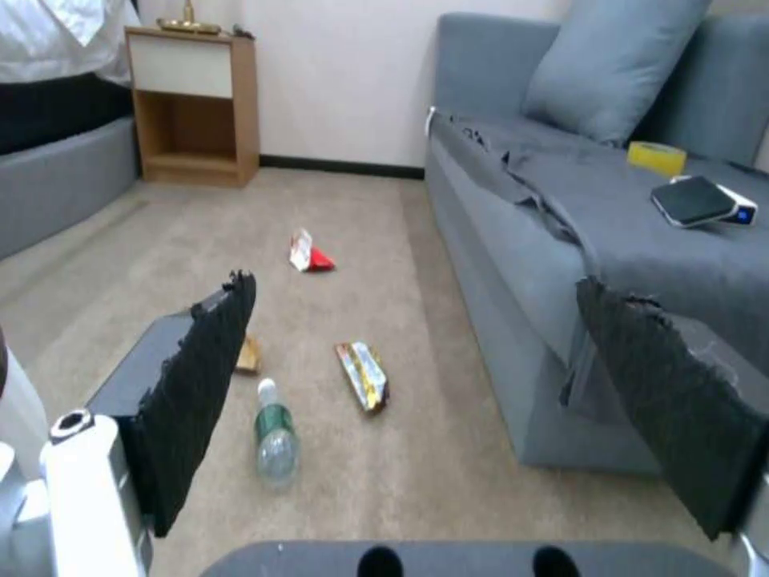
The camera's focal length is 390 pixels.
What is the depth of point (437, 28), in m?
1.751
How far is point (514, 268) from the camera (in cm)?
64.0
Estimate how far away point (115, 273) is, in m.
1.015
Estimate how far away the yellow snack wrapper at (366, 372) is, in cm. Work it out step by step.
Physical span: about 6.6 cm
Opposite edges: (349, 381), (381, 366)
Apparent span = sqrt((381 - 349)^2 + (381 - 366)^2) = 35 px
Depth = focal length * physical span / apparent span = 390 * 6.6 / 35 = 73.5 cm
